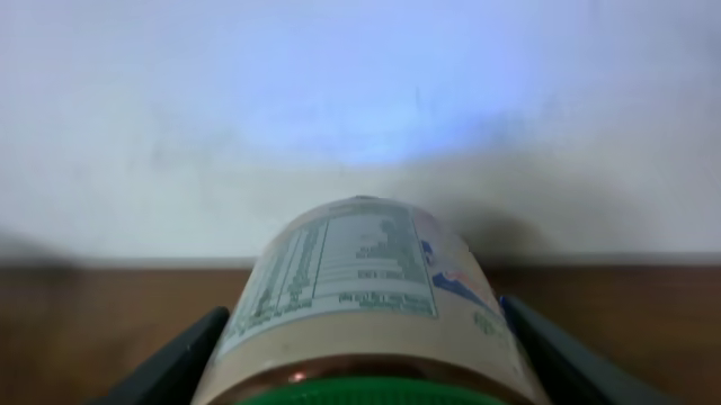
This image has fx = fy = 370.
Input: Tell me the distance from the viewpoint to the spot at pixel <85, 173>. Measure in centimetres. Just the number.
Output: 32.2
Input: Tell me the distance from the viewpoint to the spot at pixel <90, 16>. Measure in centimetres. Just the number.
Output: 20.9
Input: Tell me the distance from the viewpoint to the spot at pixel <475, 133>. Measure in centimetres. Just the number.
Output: 22.3
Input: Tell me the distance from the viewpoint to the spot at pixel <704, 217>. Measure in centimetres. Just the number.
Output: 24.4
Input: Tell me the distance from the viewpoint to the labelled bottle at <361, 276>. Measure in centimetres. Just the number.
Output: 6.8
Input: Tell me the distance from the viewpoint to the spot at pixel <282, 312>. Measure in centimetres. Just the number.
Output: 6.4
